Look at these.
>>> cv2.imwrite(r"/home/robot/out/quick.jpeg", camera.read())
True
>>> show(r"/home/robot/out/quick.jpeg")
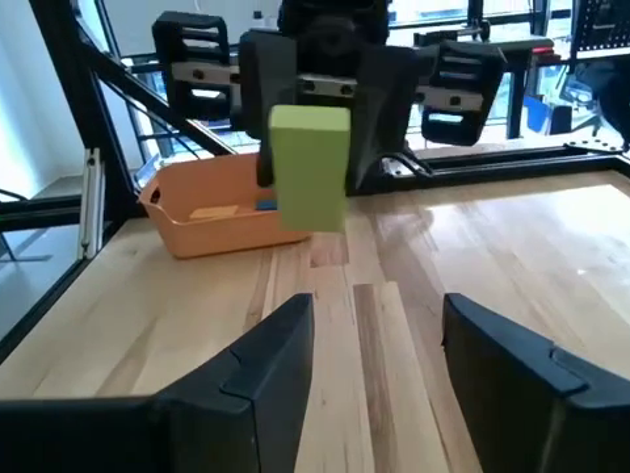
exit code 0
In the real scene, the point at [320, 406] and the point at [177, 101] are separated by 22.0 cm, point to point.
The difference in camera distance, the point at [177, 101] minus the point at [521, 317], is -11.1 cm.
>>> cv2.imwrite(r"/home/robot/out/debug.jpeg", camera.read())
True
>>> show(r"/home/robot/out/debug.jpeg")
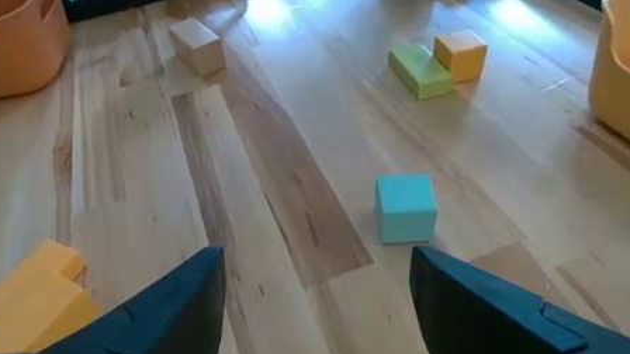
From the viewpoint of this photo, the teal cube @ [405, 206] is 25.4 cm away.
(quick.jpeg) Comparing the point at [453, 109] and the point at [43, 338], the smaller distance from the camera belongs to the point at [453, 109].
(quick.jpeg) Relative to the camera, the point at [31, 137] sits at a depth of 316.9 cm.
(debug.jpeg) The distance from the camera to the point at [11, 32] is 38.1 cm.
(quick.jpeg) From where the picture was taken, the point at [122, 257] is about 53.6 cm away.
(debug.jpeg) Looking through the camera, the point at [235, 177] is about 32.0 cm away.
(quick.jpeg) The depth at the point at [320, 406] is 30.2 cm.
